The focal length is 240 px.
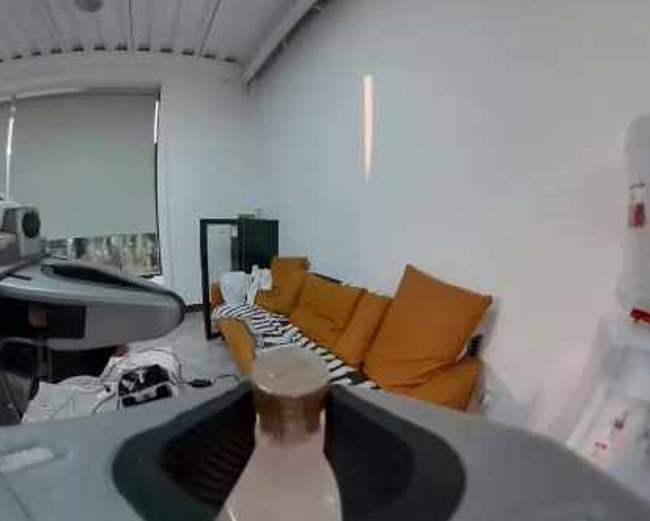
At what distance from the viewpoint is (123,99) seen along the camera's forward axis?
69.35 inches

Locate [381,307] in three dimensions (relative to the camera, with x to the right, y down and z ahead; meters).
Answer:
(0.271, 0.223, 1.112)

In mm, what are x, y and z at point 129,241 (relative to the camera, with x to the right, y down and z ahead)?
(-2192, -222, 2111)

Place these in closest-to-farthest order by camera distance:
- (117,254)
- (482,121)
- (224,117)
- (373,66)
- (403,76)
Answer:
(482,121)
(403,76)
(373,66)
(117,254)
(224,117)

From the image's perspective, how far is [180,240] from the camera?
2314mm

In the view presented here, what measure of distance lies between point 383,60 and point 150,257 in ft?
9.408

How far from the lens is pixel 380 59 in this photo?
3.659 ft

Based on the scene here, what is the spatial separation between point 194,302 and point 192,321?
338 millimetres

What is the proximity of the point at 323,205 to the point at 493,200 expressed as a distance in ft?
3.498

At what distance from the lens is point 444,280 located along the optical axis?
1000 millimetres

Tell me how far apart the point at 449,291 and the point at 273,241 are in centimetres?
166.8

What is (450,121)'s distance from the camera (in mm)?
900

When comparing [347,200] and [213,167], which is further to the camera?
[213,167]

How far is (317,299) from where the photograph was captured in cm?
140.6

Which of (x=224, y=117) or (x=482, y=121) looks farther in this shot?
(x=224, y=117)

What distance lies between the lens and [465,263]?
92.6 centimetres

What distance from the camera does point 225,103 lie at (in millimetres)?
2329
